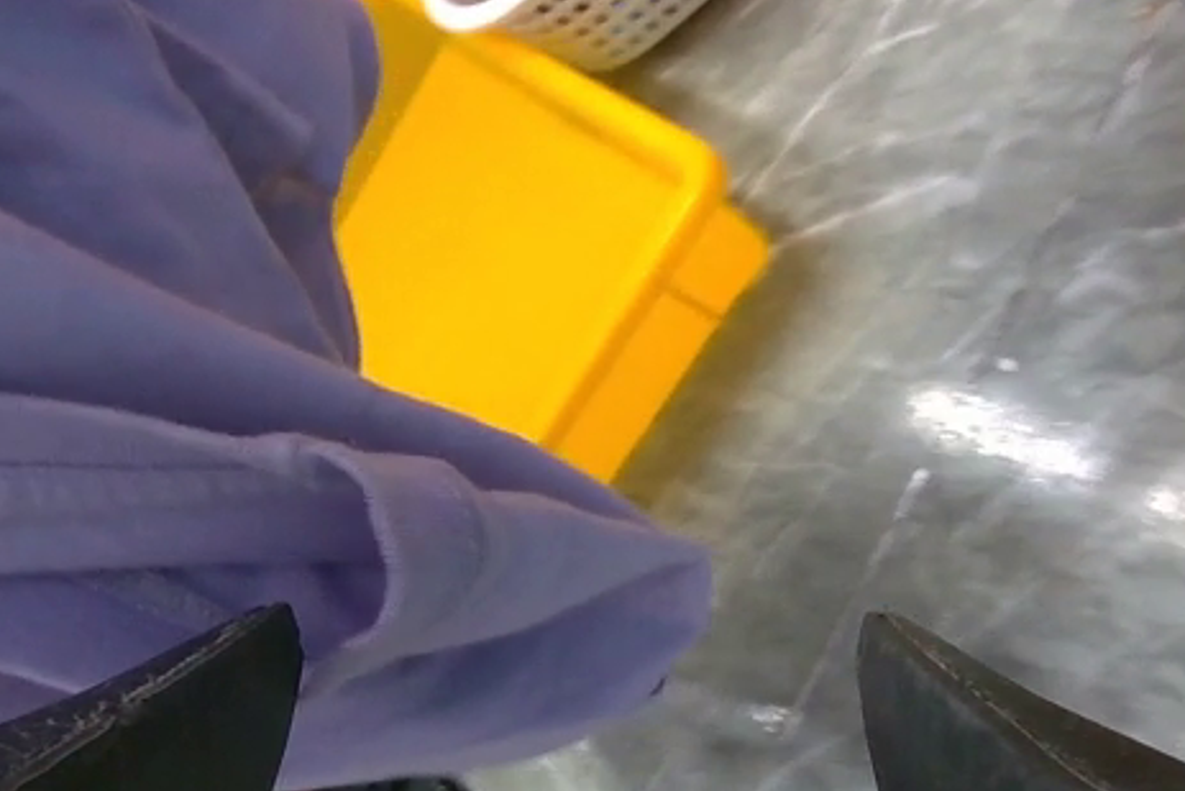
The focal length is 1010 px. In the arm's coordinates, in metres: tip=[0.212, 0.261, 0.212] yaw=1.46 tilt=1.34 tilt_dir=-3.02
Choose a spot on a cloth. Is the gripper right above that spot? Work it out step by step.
Cloth: pixel (1, 490)
Spot straight below the gripper: (1084, 761)
Offset right in the image ≈ -0.042 m
Offset up in the image ≈ 0.014 m
Image right, in the arm's axes = (cos(yaw), sin(yaw)) = (cos(1.46), sin(1.46)) = (0.111, 0.994)
Image up, in the arm's axes = (-sin(yaw), cos(yaw)) = (-0.994, 0.111)
Move = offset right * image right + offset up * image up = -0.042 * (0.111, 0.994) + 0.014 * (-0.994, 0.111) = (-0.019, -0.040) m
Goal = tip + move = (0.212, 0.261) + (-0.019, -0.040) = (0.193, 0.221) m
Length of the move = sqrt((-0.019)^2 + (-0.040)^2) = 0.044 m
Lined up (within 0.02 m)? 0.044 >= 0.02, so no
